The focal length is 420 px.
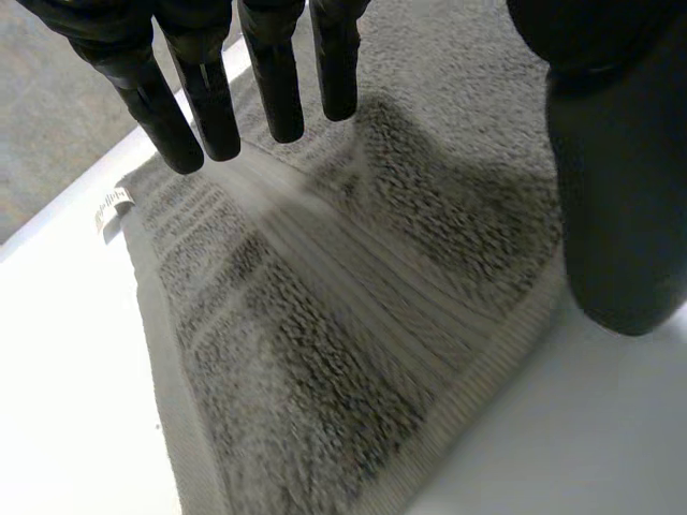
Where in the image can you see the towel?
(355,322)

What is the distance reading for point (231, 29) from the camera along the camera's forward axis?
65.5 cm

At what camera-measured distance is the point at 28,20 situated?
547 millimetres

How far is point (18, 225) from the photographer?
0.625m

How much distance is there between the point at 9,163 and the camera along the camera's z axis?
1.954 feet

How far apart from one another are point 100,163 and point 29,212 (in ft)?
0.430

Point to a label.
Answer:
(110, 204)

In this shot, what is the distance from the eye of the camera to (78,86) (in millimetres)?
597

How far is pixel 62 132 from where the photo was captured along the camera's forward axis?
24.01 inches

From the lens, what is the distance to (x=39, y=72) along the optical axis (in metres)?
0.571

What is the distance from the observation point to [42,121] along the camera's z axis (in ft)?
1.950

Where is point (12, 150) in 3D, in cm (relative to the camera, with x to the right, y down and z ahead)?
(-47.0, -15.7, 59.1)

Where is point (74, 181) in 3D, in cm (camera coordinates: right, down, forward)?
(-40.8, -12.0, 63.2)
